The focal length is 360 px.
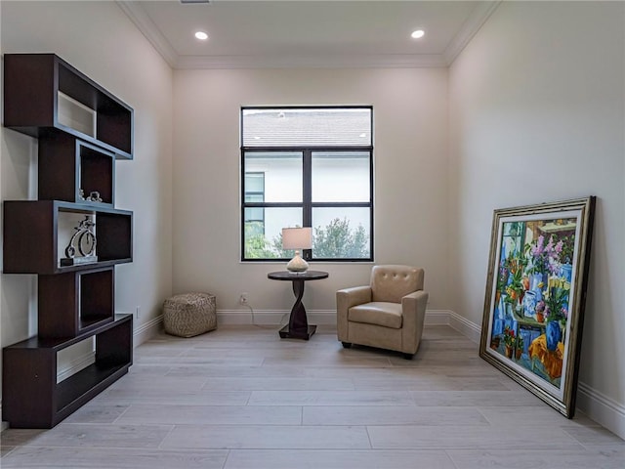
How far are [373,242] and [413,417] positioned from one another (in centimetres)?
253

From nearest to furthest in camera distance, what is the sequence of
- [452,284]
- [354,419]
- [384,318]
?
1. [354,419]
2. [384,318]
3. [452,284]

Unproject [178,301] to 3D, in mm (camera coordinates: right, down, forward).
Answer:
(-1467, 731, 3961)

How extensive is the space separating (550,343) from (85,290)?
3.33 m

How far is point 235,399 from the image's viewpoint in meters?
2.46

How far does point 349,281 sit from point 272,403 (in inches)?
89.7

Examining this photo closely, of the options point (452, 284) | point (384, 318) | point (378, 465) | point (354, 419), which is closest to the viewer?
point (378, 465)

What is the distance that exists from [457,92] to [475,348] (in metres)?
2.84

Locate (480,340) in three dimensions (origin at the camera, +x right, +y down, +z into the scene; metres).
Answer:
(1.53, 0.96, 3.29)

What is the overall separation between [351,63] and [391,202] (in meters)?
1.78

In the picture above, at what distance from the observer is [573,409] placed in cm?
216

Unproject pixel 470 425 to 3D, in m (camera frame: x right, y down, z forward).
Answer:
(0.92, 1.11, 2.11)

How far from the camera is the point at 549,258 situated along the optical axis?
2516 millimetres

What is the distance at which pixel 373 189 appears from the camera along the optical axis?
4.52 meters

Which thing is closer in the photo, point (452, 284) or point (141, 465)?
point (141, 465)

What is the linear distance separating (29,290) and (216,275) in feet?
7.65

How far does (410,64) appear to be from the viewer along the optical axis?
4449mm

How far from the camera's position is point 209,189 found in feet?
14.8

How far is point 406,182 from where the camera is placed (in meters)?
4.48

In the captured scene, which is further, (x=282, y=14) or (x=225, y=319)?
(x=225, y=319)

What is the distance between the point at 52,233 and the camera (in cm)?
204

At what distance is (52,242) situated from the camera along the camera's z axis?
2039 millimetres

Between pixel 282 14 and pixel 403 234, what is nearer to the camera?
pixel 282 14
